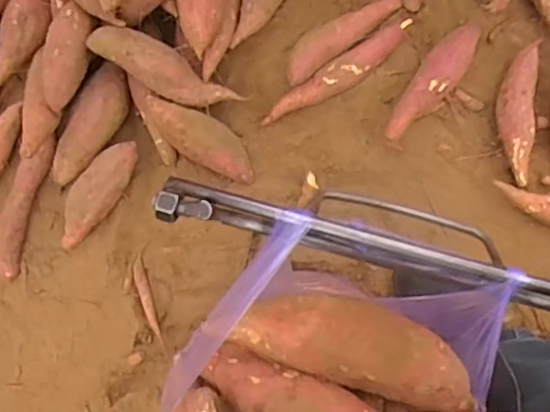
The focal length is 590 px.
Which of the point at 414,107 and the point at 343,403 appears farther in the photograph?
the point at 414,107

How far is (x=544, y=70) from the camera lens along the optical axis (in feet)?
3.282

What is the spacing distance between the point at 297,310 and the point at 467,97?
0.702 metres

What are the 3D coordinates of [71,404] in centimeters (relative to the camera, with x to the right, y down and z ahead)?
(-36.0, 35.2, 103.1)

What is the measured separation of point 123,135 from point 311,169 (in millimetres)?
340

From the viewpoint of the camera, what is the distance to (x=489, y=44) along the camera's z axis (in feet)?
3.346

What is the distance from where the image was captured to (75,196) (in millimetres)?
954

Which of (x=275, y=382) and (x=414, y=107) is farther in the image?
(x=414, y=107)

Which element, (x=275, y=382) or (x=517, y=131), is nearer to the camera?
(x=275, y=382)

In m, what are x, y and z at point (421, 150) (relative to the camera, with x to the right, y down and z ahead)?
(0.247, -0.094, 0.995)

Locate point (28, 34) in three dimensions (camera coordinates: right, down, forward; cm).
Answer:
(-41.9, -29.2, 98.8)

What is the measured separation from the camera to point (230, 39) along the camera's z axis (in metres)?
0.954

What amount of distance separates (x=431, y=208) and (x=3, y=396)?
0.829 metres

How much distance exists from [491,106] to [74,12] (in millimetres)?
687

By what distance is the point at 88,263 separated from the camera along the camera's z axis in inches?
39.88

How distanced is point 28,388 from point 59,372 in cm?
6.9

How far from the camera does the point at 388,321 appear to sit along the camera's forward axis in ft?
1.315

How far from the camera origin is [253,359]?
0.434 m

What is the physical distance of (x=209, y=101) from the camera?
0.964 meters

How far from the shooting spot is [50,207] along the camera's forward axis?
103.0cm

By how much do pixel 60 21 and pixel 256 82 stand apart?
32.9 cm
